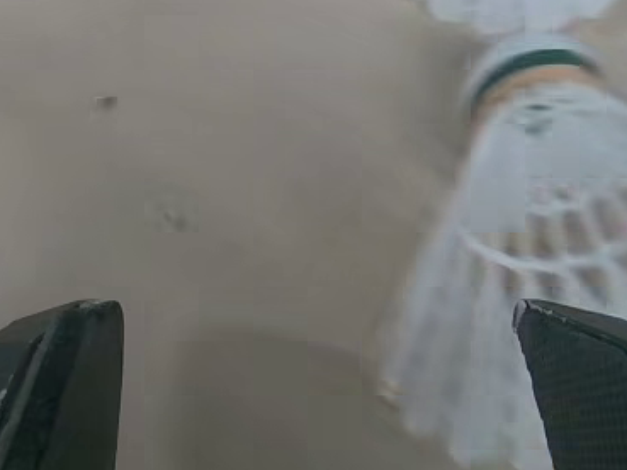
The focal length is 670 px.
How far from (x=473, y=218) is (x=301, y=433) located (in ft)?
0.174

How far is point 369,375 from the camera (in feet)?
0.359

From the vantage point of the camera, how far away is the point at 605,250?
0.132m

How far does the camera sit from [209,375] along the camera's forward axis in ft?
0.343

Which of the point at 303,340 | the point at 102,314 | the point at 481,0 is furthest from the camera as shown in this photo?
the point at 481,0

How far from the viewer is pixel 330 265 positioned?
12.1cm

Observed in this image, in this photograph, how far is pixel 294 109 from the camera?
0.456 ft

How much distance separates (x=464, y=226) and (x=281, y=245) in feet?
0.113

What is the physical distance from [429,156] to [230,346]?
0.059 m

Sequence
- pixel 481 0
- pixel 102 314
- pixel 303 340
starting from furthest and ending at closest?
pixel 481 0, pixel 303 340, pixel 102 314

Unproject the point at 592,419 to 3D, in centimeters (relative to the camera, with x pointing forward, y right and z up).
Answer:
(8.2, 3.3, -2.2)

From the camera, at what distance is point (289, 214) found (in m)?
0.125

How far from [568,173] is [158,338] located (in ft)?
0.277

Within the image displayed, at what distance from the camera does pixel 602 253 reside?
13.2cm

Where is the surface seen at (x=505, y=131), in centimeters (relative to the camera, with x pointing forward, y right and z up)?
(13.4, 3.7, 2.0)

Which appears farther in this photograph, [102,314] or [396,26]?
[396,26]

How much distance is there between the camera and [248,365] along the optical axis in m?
0.107

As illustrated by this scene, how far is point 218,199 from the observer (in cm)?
12.4

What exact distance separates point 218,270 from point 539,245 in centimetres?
6.1

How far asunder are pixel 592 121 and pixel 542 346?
0.060m

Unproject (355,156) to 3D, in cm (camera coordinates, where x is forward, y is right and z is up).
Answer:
(13.5, 0.8, 1.6)
